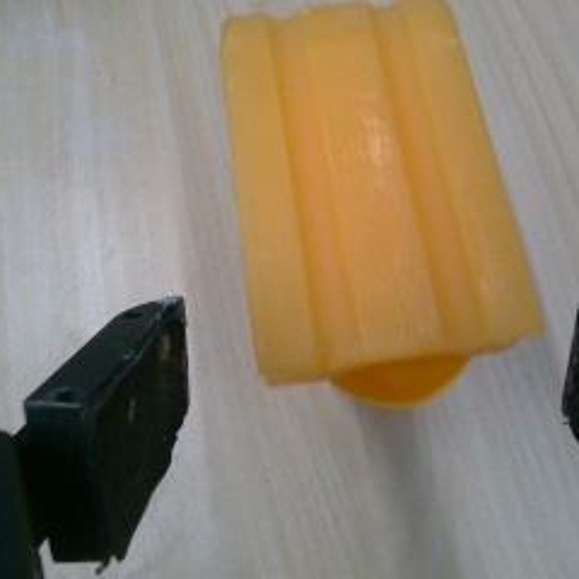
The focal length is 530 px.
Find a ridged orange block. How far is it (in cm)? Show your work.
Pixel: (392, 290)
Opposite edges: (239, 220), (502, 189)
Apparent size = √((502 − 239)² + (220 − 189)²) = 265 px
True size ≈ 6.9 cm
Distance = focal length × true size ÷ apparent size = 530 × 6.9 ÷ 265 = 13.8 cm
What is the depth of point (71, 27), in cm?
26.2
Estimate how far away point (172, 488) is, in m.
0.195
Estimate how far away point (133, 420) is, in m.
0.074
